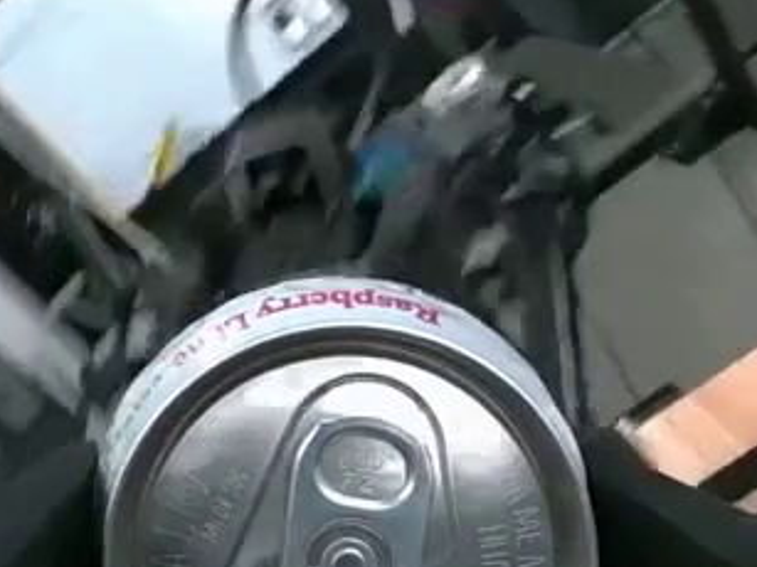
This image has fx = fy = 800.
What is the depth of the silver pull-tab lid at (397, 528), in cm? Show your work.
True size ≈ 5.6 cm
Edges: (104, 528), (593, 528)
Apparent size = 593 - 104 = 489 px
Distance from the camera = focal length * true size / apparent size = 800 * 5.6 / 489 = 9.2 cm
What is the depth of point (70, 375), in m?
3.284
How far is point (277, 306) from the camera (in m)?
0.094
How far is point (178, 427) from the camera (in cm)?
9.0
